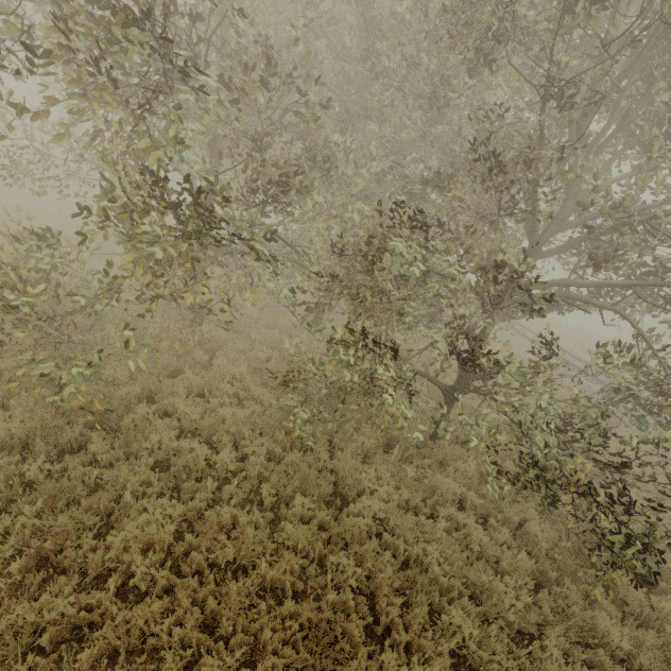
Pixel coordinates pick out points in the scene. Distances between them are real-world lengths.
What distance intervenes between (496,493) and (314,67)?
9.13 metres

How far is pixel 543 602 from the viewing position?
5.73 meters

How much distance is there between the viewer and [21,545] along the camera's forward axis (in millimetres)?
4530

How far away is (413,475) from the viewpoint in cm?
713

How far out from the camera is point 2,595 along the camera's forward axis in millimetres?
3820

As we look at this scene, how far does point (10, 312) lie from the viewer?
4.91m

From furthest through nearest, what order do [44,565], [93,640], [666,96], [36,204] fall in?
[36,204] → [666,96] → [44,565] → [93,640]

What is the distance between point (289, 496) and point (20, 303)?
5140 millimetres

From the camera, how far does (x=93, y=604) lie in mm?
4105

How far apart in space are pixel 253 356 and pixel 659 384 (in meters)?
9.04

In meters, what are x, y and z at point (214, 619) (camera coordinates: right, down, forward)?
(-1.56, 3.69, 4.43)

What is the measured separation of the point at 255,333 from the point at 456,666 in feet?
28.2

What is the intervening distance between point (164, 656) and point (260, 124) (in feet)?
24.7

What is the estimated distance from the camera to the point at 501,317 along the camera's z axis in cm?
734

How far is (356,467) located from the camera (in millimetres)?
7050

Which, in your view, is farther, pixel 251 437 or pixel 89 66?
pixel 251 437

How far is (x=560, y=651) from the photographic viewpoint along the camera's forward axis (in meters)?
5.05

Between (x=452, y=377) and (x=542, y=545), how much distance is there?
235 inches

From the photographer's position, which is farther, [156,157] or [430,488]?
[430,488]

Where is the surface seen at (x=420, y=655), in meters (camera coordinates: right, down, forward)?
(1.12, 4.20, 4.47)

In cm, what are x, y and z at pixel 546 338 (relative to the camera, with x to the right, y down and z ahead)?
(333, 4, 536)

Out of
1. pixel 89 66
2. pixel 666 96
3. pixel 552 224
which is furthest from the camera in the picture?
pixel 552 224
